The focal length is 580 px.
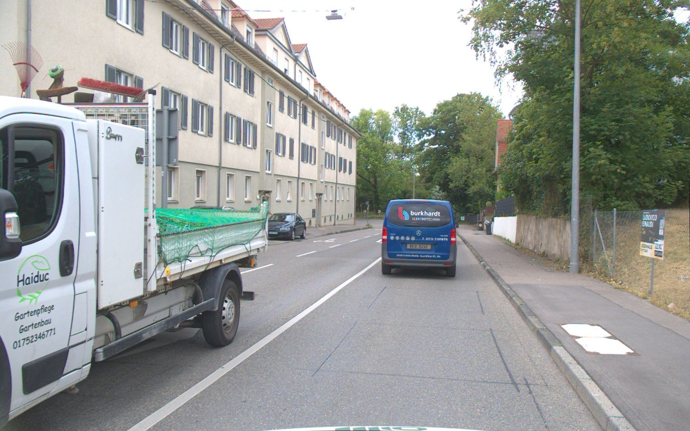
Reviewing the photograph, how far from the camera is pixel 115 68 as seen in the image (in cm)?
1954

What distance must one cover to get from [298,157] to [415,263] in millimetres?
32075

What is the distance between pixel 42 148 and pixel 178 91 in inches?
843

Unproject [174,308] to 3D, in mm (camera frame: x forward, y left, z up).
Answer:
(5919, 1793, -939)

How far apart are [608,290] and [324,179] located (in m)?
44.5

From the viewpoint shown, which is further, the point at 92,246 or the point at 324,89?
the point at 324,89

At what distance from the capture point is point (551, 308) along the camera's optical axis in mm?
8975

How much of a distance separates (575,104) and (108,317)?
1386 cm

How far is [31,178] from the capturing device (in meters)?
3.86

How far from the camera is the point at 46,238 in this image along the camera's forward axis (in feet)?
11.4

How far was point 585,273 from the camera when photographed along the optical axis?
1479cm

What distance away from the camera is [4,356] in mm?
3117

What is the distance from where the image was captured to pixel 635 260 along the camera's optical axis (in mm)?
14526

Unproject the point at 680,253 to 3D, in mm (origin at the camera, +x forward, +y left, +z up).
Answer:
(13635, -7750, -920)

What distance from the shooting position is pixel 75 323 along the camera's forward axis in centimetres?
376

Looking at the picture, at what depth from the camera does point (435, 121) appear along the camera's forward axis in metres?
76.4

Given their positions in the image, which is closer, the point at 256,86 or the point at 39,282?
the point at 39,282

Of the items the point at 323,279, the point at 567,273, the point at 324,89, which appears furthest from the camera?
the point at 324,89

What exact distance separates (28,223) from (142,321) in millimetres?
2413

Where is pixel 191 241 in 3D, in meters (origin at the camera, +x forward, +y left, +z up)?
(5.46, 1.49, -0.27)

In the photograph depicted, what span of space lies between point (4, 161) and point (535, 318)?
22.2 feet

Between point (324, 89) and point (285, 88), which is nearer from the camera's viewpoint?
point (285, 88)

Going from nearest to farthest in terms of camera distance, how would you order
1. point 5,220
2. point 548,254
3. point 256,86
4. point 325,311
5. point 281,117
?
point 5,220
point 325,311
point 548,254
point 256,86
point 281,117
